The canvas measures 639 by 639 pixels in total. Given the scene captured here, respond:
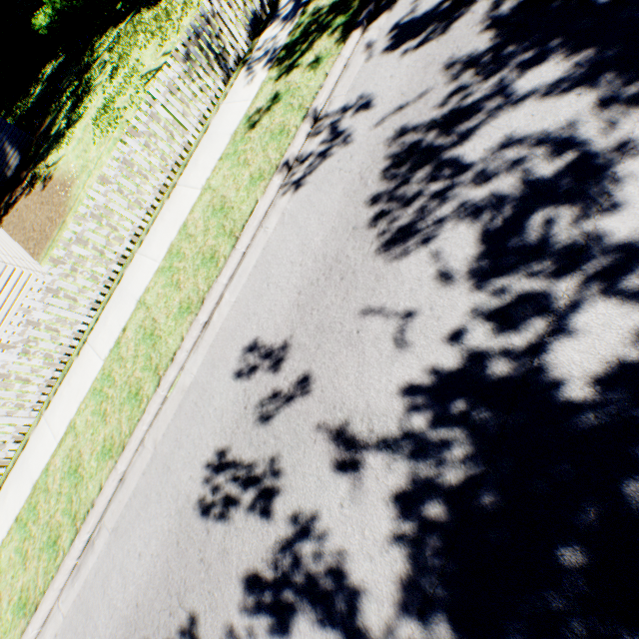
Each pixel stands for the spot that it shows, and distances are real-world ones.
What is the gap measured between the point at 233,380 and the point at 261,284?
1.53 meters

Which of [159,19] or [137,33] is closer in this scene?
[159,19]

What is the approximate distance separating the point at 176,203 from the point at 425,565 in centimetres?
754

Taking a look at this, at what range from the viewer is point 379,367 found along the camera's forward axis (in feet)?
11.7

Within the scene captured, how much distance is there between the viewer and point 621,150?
309cm

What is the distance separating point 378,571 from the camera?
294 cm

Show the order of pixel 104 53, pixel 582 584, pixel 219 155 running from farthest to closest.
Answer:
1. pixel 104 53
2. pixel 219 155
3. pixel 582 584

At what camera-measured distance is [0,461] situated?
22.4 ft

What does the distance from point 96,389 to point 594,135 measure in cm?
831

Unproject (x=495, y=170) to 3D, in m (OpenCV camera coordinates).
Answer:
(2.02, -1.71, 3.67)

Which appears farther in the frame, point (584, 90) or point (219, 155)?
point (219, 155)

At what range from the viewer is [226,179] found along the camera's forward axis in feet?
20.7

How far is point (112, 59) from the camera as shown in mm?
14891

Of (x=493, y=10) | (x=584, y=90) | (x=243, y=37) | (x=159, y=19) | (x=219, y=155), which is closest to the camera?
(x=584, y=90)

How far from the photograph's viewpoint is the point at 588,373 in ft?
8.73

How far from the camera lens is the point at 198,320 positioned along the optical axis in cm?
529

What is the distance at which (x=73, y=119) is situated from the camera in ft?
49.4

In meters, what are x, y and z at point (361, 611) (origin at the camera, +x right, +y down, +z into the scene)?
(0.39, 2.65, 2.90)

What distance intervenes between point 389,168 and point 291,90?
3304 millimetres

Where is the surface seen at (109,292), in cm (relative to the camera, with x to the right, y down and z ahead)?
(-474, -62, 720)

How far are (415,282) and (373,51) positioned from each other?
4.58 m

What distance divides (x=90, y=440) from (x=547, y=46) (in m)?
8.93
